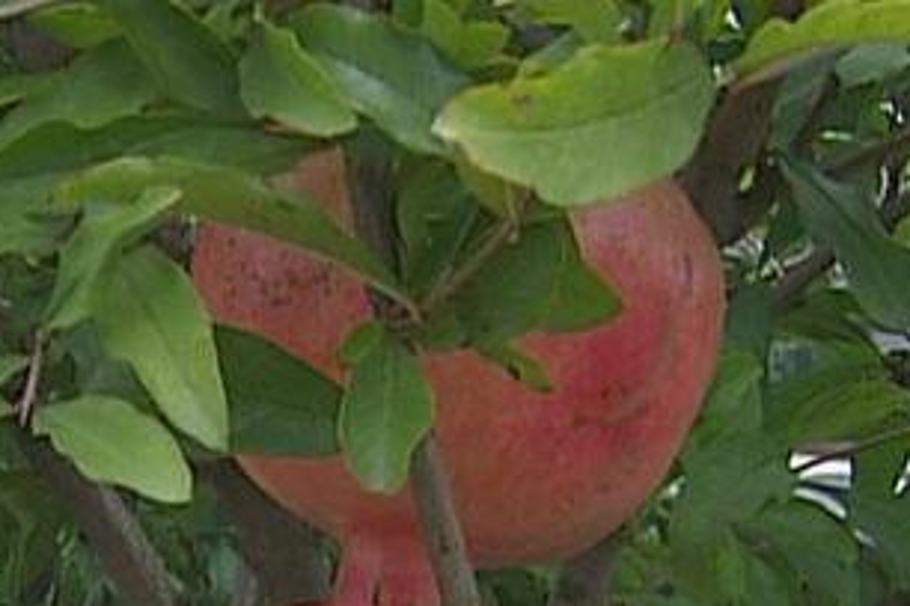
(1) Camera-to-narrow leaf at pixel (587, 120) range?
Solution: 66.1 centimetres
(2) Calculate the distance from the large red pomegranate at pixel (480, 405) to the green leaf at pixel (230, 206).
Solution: 7.8 centimetres
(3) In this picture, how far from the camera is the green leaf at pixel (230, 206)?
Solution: 69.1 centimetres
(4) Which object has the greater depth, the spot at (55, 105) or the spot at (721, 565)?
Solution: the spot at (721, 565)
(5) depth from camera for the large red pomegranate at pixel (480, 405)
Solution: 75.0 centimetres
